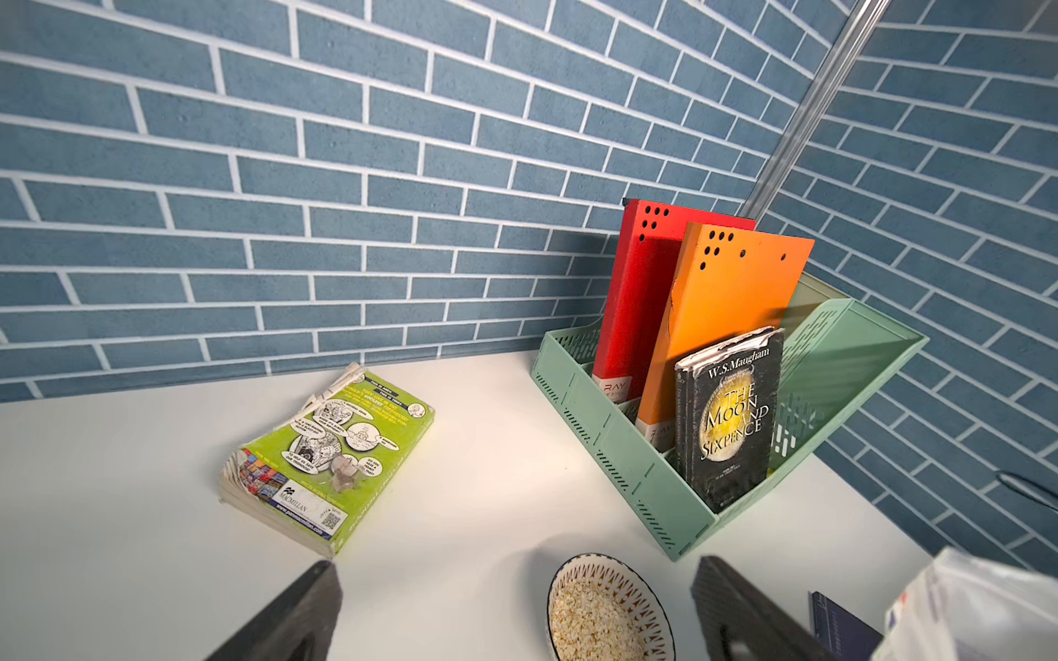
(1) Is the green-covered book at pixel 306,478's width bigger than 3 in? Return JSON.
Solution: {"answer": true}
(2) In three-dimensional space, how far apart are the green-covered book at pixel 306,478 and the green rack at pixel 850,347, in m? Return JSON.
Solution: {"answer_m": 0.661}
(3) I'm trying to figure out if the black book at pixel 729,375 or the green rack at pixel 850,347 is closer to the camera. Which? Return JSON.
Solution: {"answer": "black book"}
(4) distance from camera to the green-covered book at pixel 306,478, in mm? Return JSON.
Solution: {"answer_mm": 353}
